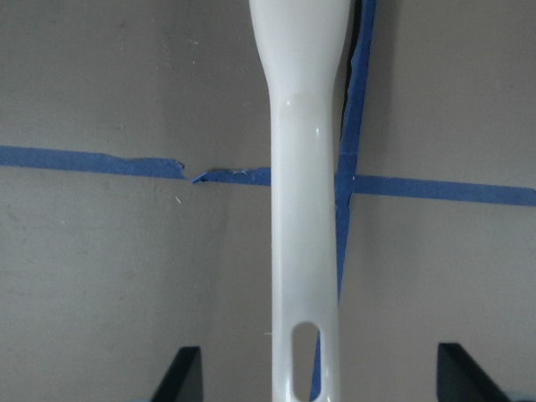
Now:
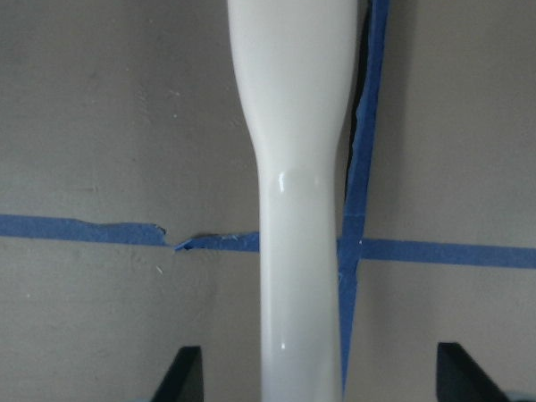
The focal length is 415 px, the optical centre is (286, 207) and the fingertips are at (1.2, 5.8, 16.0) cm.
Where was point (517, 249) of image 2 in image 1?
[489, 186]
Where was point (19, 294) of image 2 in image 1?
[55, 220]
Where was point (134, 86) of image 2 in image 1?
[158, 35]
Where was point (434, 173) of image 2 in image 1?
[418, 117]
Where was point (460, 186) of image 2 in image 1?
[440, 128]
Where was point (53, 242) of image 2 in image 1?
[85, 174]
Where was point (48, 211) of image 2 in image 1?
[81, 146]
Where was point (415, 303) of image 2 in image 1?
[401, 234]
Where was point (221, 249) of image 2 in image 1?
[232, 182]
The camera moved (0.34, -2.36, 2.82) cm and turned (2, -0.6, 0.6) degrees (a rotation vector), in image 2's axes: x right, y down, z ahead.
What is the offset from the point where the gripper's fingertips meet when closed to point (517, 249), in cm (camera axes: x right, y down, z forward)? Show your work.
Same point in image 1: (489, 186)
Lens distortion: small
Without the rotation = (489, 186) rotated by (-2, 0.6, -0.6) degrees = (494, 198)
Disparity in y = 198 − 249 = -51 px
Pixels from centre = 198 − 207 = -9 px
Depth = (focal length × move down − pixels from centre × move ahead) / disparity = (415 × (-2.36) − (-9) × 2.82) / (-51) = (-979.4 − (-25.38)) / (-51) = -954.02 / (-51) = 18.7 cm
Right of the camera = (x − centre x) × depth / focal length = (517 − 286) × 18.7 / 415 = 10.4 cm
Down from the camera = (y − centre y) × depth / focal length = (249 − 207) × 18.7 / 415 = 1.9 cm
From the fingertips = (right, down, depth) − fingertips = (10.4, 1.9, 18.7) − (1.2, 5.8, 16.0) = (9.2, -3.9, 2.7) cm
Would closing now pinch that exact spot? no
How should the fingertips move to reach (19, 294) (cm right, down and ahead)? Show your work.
Same point in image 1: (55, 220)
Lens distortion: small
Without the rotation = (55, 220) rotated by (-2, 0.6, -0.6) degrees = (60, 237)
Disparity in y = 237 − 294 = -57 px
Pixels from centre = 237 − 207 = 30 px
Depth = (focal length × move down − pixels from centre × move ahead) / disparity = (415 × (-2.36) − 30 × 2.82) / (-57) = (-979.4 − 84.6) / (-57) = -1064 / (-57) = 18.7 cm
Right of the camera = (x − centre x) × depth / focal length = (19 − 286) × 18.7 / 415 = -12.0 cm
Down from the camera = (y − centre y) × depth / focal length = (294 − 207) × 18.7 / 415 = 3.9 cm
From the fingertips = (right, down, depth) − fingertips = (-12.0, 3.9, 18.7) − (1.2, 5.8, 16.0) = (-13.2, -1.9, 2.7) cm
Would closing now pinch that exact spot? no
